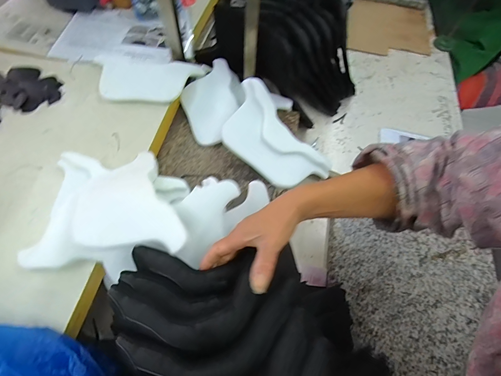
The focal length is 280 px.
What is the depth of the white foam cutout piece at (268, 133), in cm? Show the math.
Edges: (244, 80), (325, 178)
Real size ~ 24.9 cm
Apparent size = sqrt((325 - 244)**2 + (178 - 80)**2) = 127 px
Depth = focal length * real size / apparent size = 280 * 24.9 / 127 = 54.9 cm
